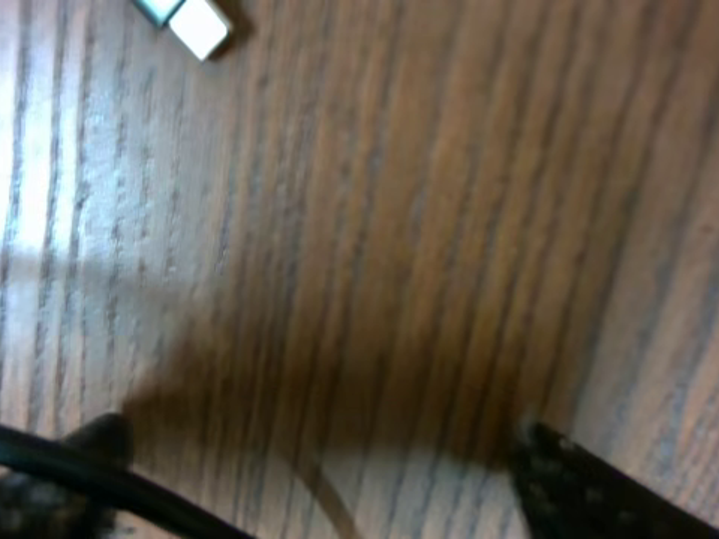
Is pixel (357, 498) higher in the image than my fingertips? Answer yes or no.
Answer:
No.
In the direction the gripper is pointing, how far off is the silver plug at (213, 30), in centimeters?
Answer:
1
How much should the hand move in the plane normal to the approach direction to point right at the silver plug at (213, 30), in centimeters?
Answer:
left 2, then up 7
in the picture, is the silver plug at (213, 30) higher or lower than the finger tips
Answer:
Higher.
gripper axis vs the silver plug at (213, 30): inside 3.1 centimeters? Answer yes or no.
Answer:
No.
